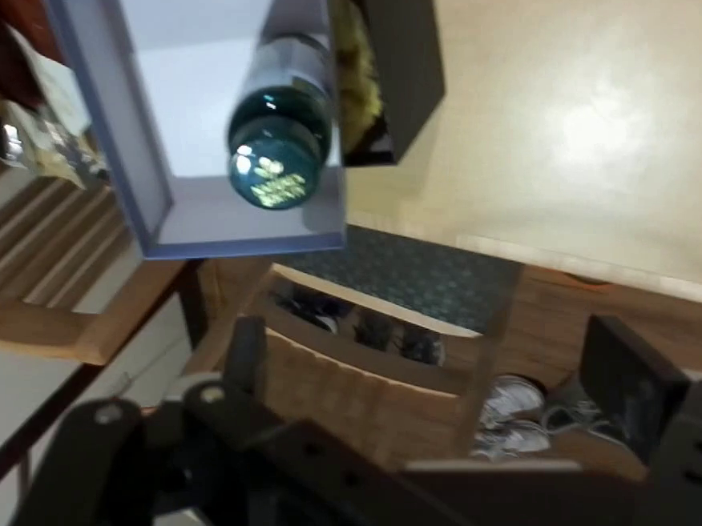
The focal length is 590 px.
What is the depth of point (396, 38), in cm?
34.2
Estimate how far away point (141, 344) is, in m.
1.757
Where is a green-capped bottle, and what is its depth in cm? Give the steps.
Location: (280, 125)
Edges: (231, 119), (331, 124)
Apparent size = sqrt((331 - 231)**2 + (124 - 119)**2) = 100 px
True size ~ 4.4 cm
Depth = focal length * true size / apparent size = 590 * 4.4 / 100 = 26.0 cm
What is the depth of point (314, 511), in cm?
8.3
